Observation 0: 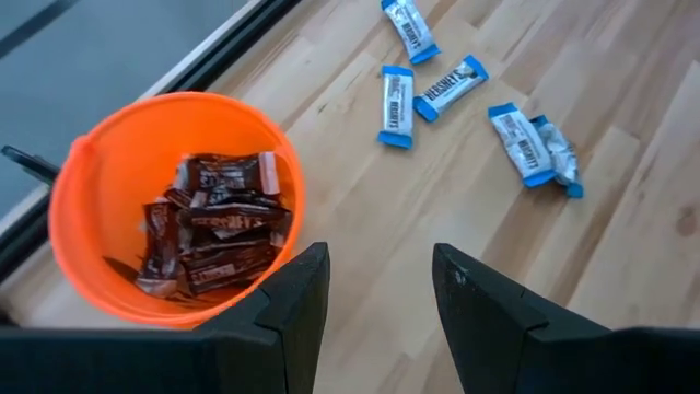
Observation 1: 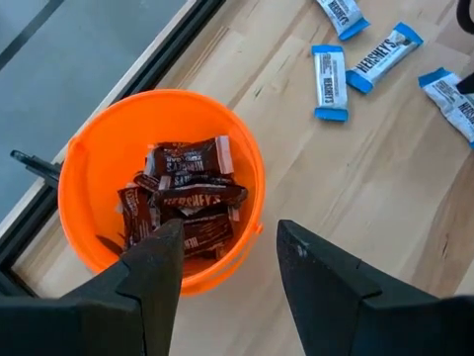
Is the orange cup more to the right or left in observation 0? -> left
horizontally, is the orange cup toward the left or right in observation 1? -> left
